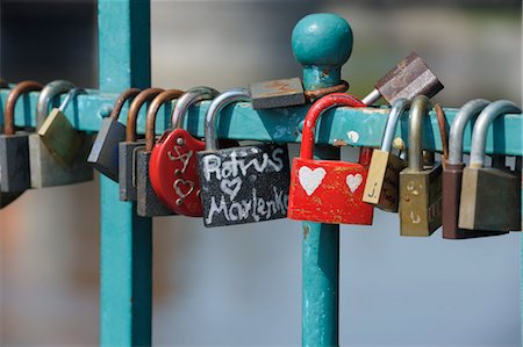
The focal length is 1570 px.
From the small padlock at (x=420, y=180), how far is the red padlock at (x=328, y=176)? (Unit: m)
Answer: 0.057 m
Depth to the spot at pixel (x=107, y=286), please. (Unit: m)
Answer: 1.027 m
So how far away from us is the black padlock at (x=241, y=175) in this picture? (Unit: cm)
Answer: 92.7 cm
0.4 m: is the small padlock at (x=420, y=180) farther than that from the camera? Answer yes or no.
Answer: yes
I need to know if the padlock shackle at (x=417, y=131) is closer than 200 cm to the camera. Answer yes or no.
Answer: yes
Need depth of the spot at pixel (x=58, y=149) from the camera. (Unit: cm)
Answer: 102.6 cm
